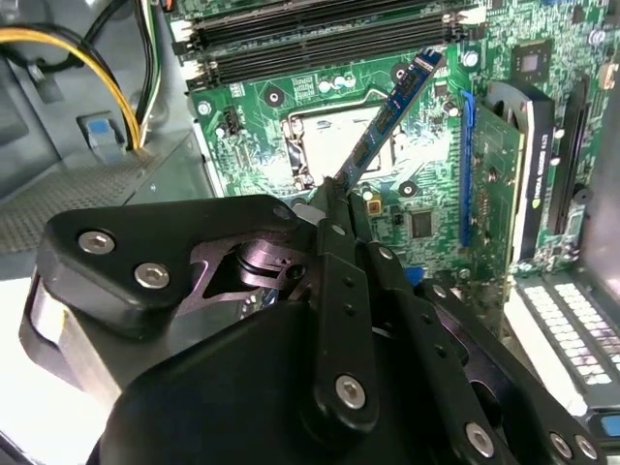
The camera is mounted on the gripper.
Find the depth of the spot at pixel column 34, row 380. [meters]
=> That's 0.152 m.
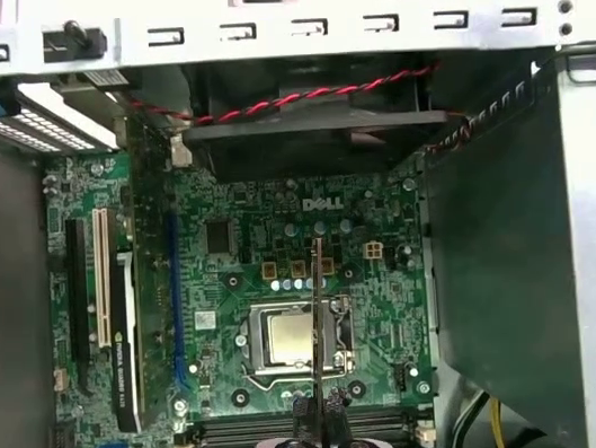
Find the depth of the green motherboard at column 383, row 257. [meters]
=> That's 0.293 m.
